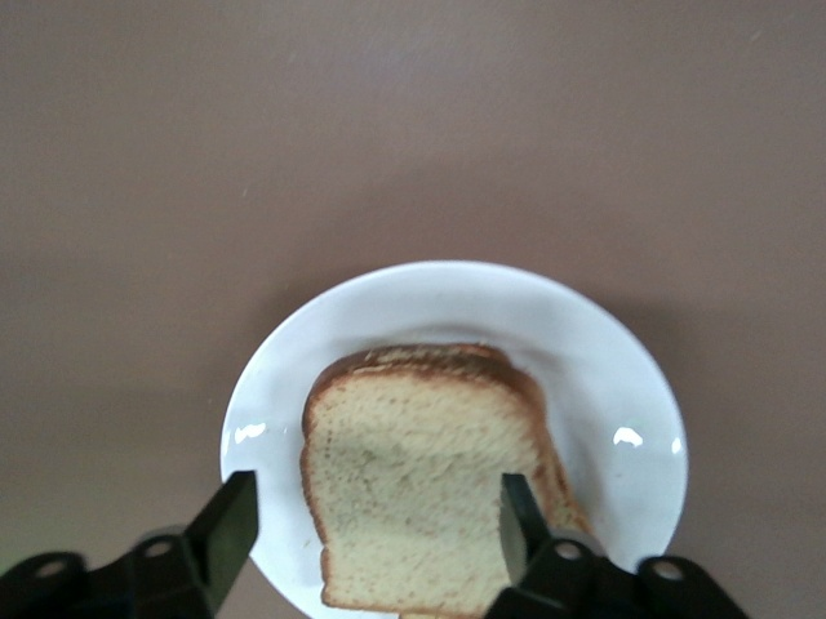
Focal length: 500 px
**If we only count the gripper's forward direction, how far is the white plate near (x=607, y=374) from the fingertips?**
2.6 in.

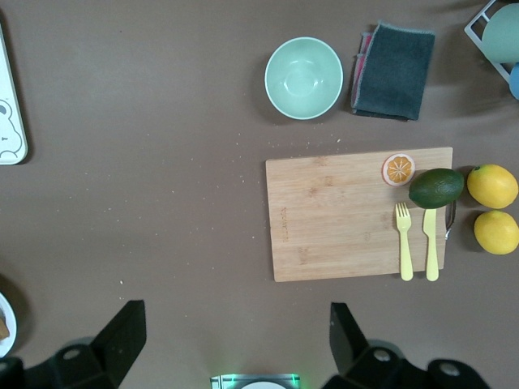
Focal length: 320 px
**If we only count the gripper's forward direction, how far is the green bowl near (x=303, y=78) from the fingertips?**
14.9 in.

